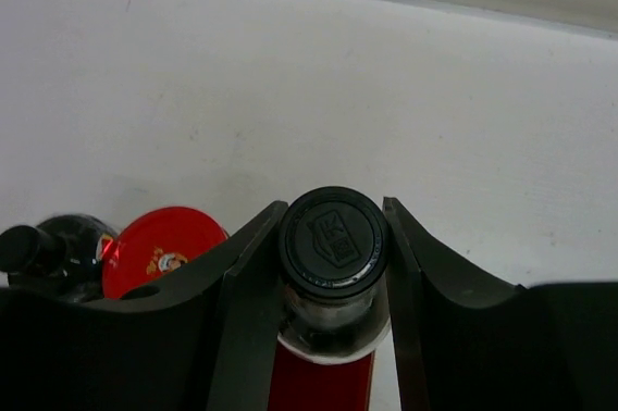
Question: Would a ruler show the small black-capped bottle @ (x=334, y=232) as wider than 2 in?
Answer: no

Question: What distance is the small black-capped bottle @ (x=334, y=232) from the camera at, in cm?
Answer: 11 cm

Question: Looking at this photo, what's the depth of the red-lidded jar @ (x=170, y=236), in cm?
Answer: 23 cm

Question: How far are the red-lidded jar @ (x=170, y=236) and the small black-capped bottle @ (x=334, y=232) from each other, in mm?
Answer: 149 mm

